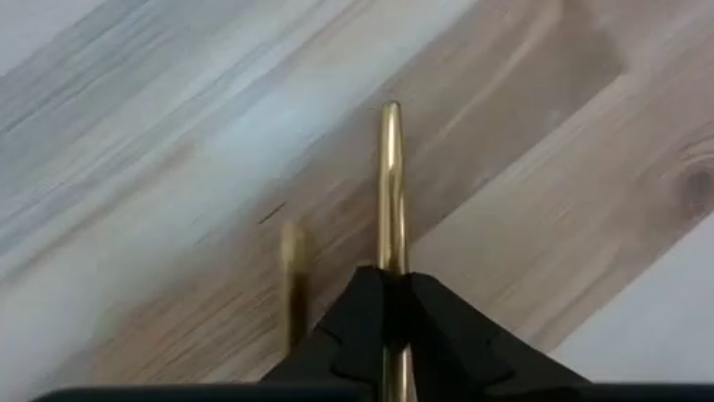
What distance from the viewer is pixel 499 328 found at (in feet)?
0.243

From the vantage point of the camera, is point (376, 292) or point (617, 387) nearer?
point (617, 387)

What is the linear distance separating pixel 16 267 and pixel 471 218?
10.3cm

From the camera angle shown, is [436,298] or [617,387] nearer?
[617,387]

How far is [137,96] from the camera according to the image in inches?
3.99

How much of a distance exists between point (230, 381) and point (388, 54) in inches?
3.29

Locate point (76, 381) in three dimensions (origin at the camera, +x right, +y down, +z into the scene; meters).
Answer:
(-0.062, 0.040, 0.099)

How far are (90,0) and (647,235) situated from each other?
0.143 metres

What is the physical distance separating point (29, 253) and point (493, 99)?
4.37 inches

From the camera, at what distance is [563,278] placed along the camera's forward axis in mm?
114

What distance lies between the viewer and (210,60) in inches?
4.07

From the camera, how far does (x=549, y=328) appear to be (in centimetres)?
11.4

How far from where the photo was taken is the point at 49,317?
9.9 cm

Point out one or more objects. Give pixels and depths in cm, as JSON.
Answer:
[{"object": "gold utensil", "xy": [389, 177], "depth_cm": 10.6}]

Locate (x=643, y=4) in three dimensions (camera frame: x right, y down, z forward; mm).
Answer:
(72, -49, 117)

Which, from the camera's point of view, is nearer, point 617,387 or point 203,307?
point 617,387

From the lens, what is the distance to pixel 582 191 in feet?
0.377

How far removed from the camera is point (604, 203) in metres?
0.116
